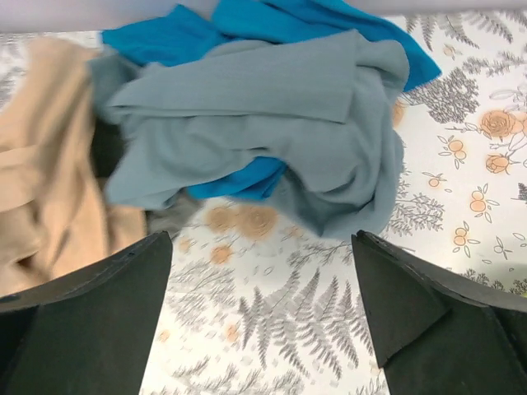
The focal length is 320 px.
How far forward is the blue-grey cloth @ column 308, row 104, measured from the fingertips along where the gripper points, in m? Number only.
0.128
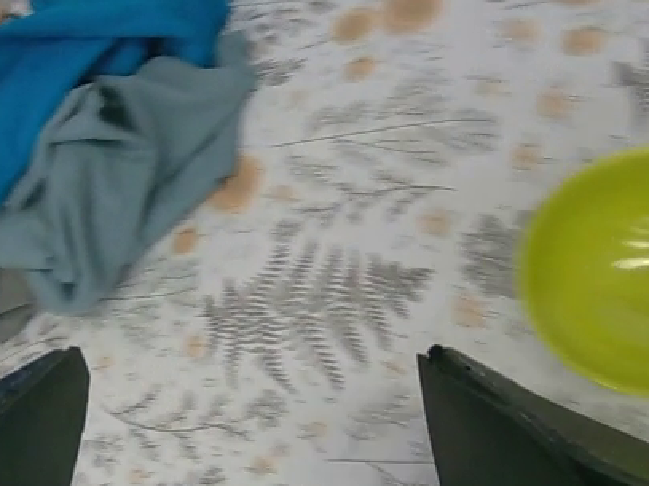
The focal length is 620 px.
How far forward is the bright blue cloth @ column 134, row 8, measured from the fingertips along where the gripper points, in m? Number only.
0.343
